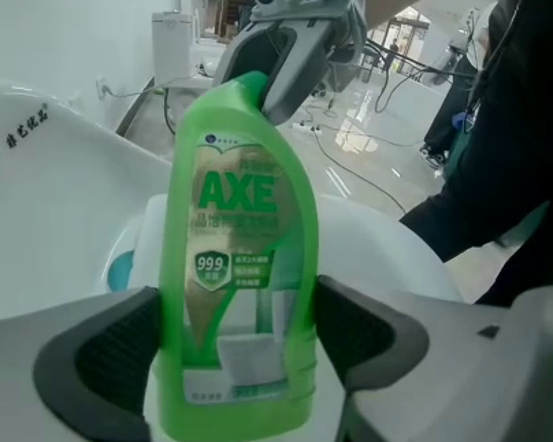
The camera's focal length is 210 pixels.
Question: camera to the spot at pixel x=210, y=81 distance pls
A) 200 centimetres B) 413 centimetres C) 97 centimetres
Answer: C

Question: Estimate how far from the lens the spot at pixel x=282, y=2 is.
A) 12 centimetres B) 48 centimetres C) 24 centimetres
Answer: A

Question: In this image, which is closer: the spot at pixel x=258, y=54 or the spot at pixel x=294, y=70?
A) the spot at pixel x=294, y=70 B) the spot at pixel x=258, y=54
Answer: A

